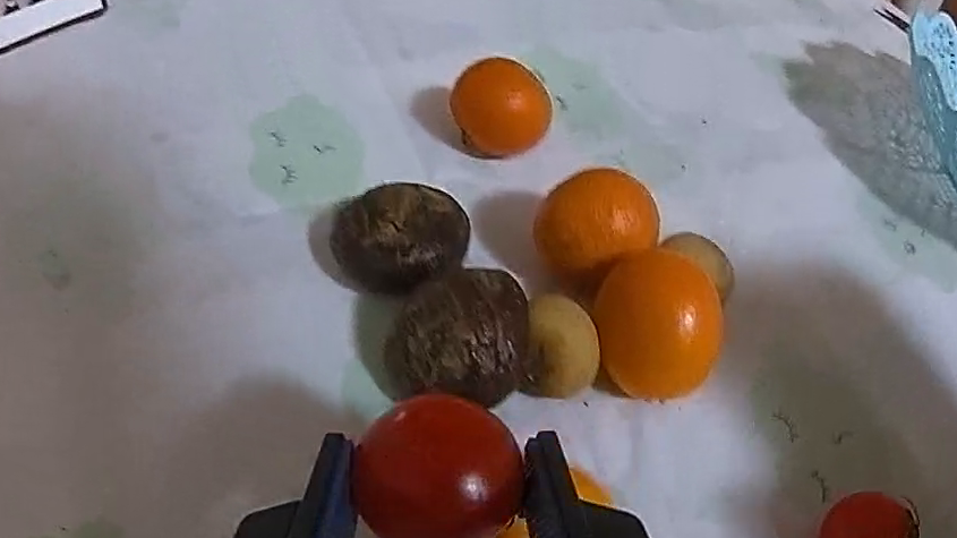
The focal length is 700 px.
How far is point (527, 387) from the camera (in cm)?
19.2
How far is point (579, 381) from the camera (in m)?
0.183
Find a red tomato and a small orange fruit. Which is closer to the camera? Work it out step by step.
Red tomato: pixel (437, 470), depth: about 10.5 cm
Small orange fruit: pixel (658, 312), depth: about 17.7 cm
Comparison: 10.5 < 17.7
Answer: red tomato
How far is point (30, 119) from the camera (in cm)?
26.2
